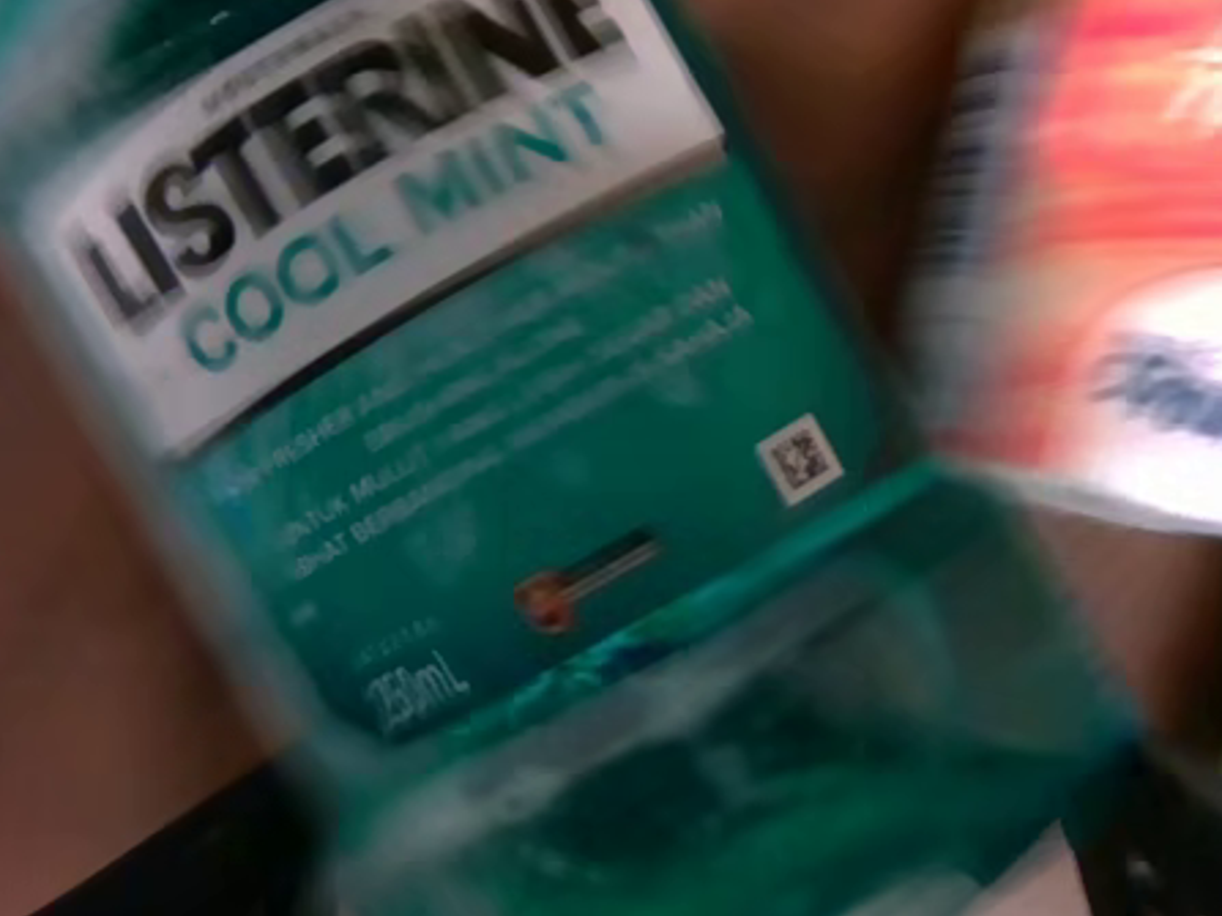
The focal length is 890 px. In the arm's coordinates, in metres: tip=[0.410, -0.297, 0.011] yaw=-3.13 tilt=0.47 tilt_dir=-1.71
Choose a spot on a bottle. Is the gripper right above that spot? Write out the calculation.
Bottle: at (662, 654)
Going straight down, the gripper lands at: (679, 800)
Offset right in the image ≈ -0.004 m
Offset up in the image ≈ 0.019 m
Image right, in the arm's axes = (cos(yaw), sin(yaw)) = (cos(-3.13), sin(-3.13)) = (-1.000, -0.012)
Image up, in the arm's axes = (-sin(yaw), cos(yaw)) = (0.012, -1.000)
Move = offset right · image right + offset up · image up = -0.004 · (-1.000, -0.012) + 0.019 · (0.012, -1.000) = (0.004, -0.019) m
New position = tip + move = (0.410, -0.297) + (0.004, -0.019) = (0.414, -0.316) m
Distance to move = √(0.004² + (-0.019)²) = 0.019 m
Lined up (within 0.02 m)? 0.019 < 0.02, so yes
